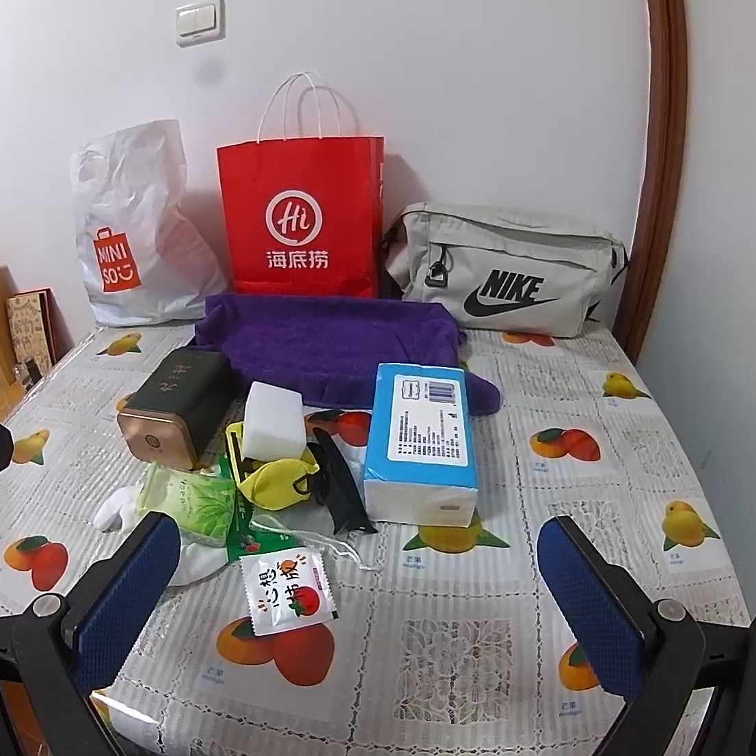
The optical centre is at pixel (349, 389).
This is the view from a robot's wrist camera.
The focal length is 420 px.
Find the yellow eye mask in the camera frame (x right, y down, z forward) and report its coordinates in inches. (-2.9, 2.8, 12.9)
